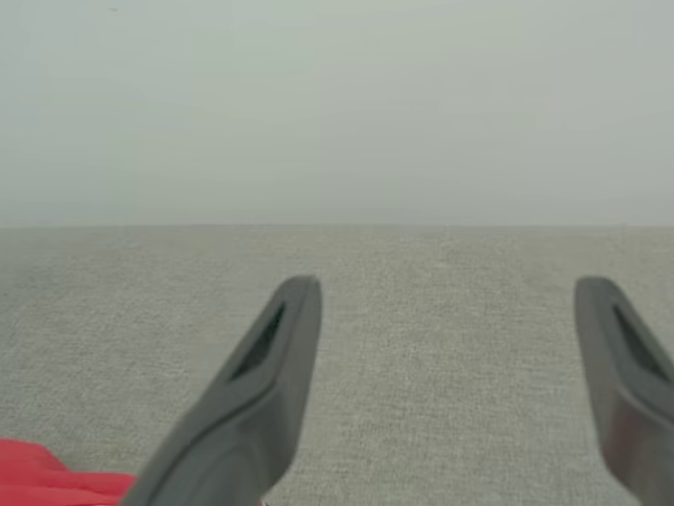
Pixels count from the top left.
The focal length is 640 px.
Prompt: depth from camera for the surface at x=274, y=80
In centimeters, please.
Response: 65.6 cm

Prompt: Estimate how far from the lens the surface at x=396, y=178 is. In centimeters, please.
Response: 67.2 cm

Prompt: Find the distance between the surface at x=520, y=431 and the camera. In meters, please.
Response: 0.297 m

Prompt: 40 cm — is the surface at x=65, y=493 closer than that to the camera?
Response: yes

